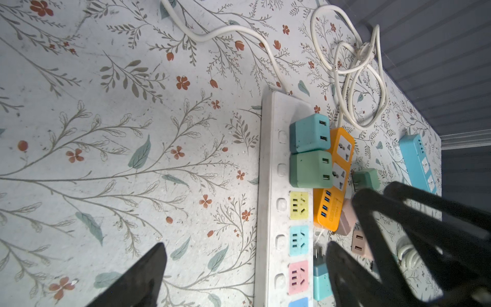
Should the jaws be shifted right to match up with the power strip seen at (266, 148)? Yep.
How far must the jaws travel forward to reach the level of the power strip seen at (266, 148)? Use a full sentence. Ignoring sideways offset, the power strip seen at (266, 148) is ahead of the fingertips along the tool axis by 14.5 centimeters.
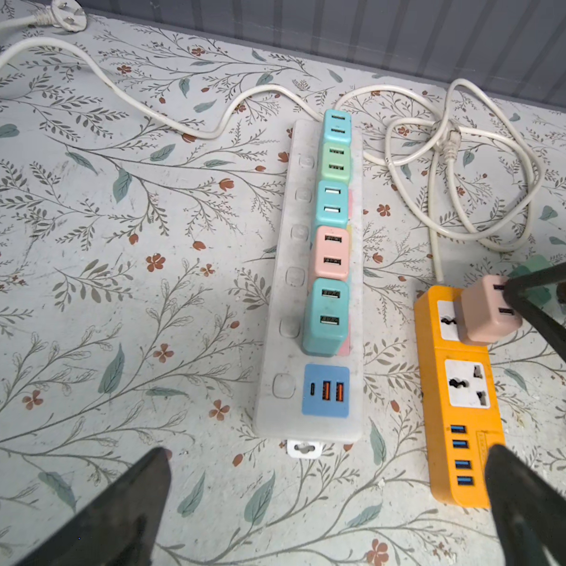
Should the jaws be shifted right to match up with the orange power strip seen at (463, 435)? Yep.
How far must the jaws travel forward to reach the level of the orange power strip seen at (463, 435)? Use a full sentence. Ignoring sideways offset, the orange power strip seen at (463, 435) is ahead of the fingertips along the tool axis by 10.0 centimeters.
